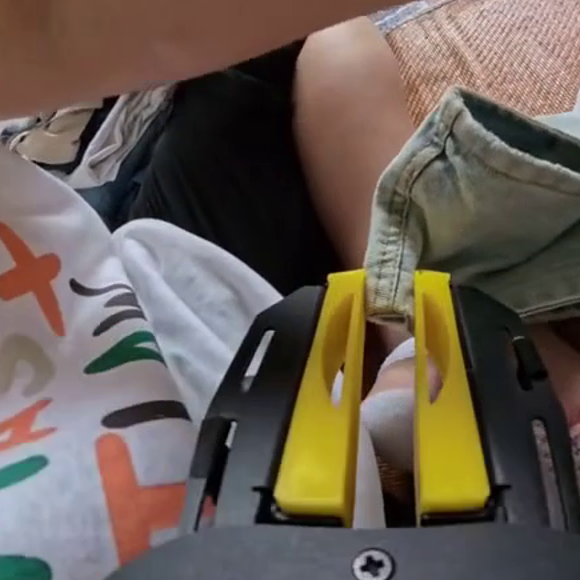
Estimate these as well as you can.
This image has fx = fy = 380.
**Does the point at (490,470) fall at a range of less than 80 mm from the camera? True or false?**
True

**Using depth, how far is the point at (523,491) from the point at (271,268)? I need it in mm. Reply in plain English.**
Around 318 mm, point to point.

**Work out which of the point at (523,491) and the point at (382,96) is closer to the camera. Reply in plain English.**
Should be the point at (523,491).

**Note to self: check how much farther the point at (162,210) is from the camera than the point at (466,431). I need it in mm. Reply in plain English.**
It's 347 mm farther away.

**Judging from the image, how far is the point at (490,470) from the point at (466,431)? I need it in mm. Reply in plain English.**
Around 10 mm.

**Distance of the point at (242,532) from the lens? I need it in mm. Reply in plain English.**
The point at (242,532) sits about 54 mm away.

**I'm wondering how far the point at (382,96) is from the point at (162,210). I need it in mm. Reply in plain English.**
roughly 262 mm

